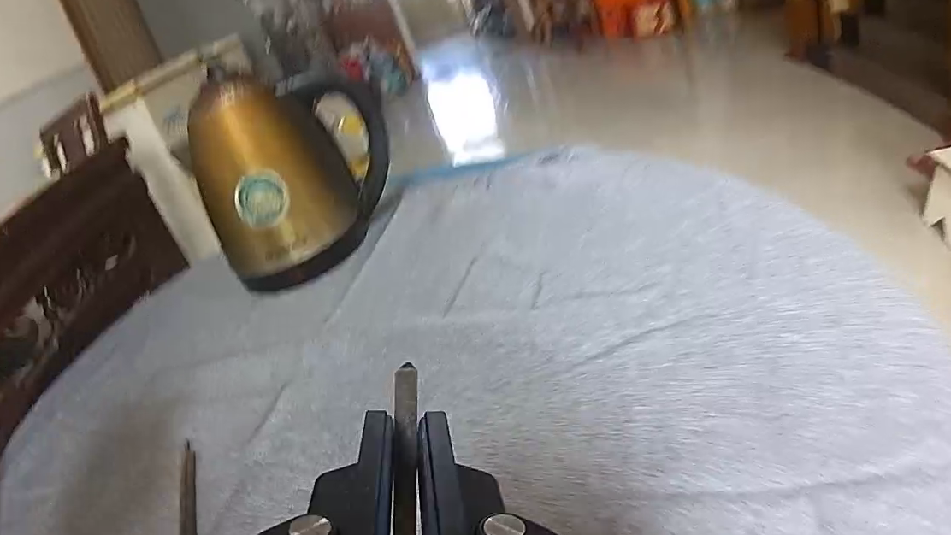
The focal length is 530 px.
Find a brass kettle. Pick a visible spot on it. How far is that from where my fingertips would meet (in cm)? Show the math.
Where the fingertips would meet: at (402, 433), depth ≈ 12.9 cm
Brass kettle: at (282, 196), depth ≈ 48.7 cm
Ahead = object depth - fingertip depth = 48.7 - 12.9 = 35.8 cm
Right of the fingertips ≈ -11.1 cm
Down from the fingertips ≈ -12.4 cm
Total distance = sqrt(ahead^2 + right^2 + down^2) = sqrt(35.8^2 + (-11.1)^2 + (-12.4)^2) = 39.5 cm
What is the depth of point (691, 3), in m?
3.404
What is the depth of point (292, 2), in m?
3.219
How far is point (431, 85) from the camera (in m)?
3.753
